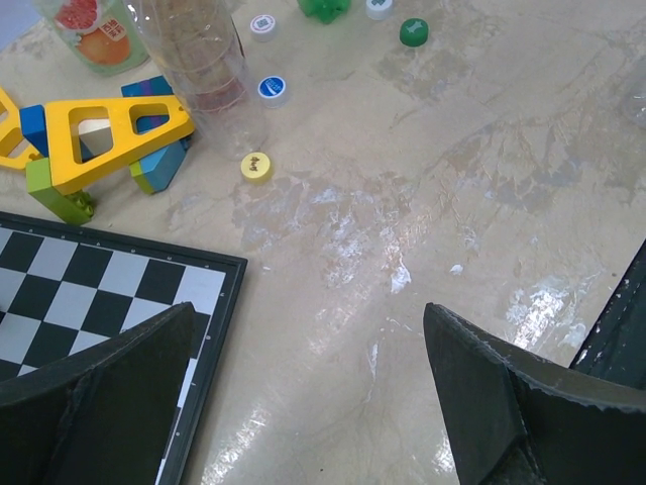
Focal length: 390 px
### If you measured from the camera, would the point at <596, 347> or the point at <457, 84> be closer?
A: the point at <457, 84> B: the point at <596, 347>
B

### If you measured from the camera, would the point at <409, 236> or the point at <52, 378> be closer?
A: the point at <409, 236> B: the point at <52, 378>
B

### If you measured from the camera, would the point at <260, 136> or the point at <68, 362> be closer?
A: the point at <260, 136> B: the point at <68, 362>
B

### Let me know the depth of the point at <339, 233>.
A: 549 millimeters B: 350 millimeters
B

